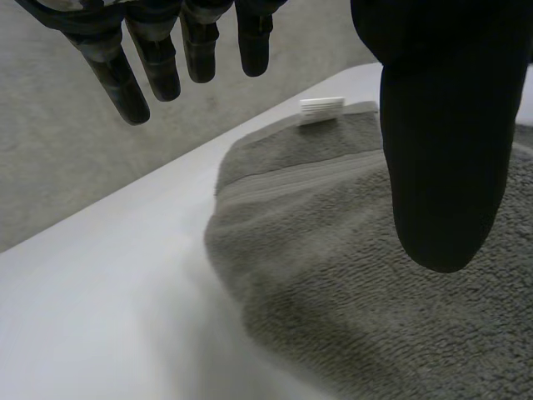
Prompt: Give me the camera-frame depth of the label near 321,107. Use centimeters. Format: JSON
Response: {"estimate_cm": 33.2}

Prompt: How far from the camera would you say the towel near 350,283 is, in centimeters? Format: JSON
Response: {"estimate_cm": 18.9}

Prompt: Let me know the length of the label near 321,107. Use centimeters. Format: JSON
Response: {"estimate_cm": 4.6}

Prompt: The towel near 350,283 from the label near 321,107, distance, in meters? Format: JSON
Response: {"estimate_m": 0.203}

